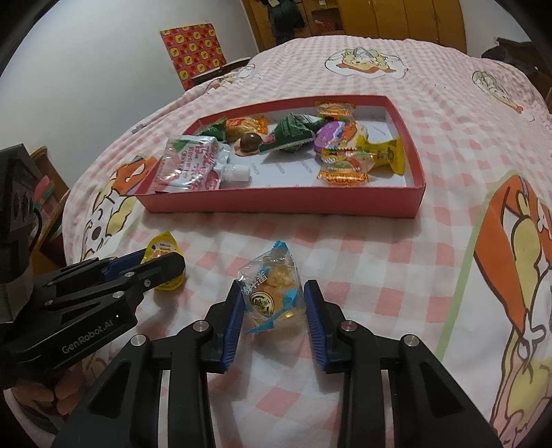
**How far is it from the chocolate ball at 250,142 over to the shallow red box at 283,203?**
4.5 inches

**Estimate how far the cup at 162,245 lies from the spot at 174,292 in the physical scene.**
1.5 inches

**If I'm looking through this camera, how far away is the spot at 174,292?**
6.0 inches

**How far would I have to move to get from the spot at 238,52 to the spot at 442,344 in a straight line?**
133.7 inches

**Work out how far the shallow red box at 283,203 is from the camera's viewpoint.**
6.1 inches

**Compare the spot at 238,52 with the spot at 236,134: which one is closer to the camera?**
the spot at 236,134

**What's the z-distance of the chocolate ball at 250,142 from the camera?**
9.0 inches

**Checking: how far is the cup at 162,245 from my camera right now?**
6.2 inches

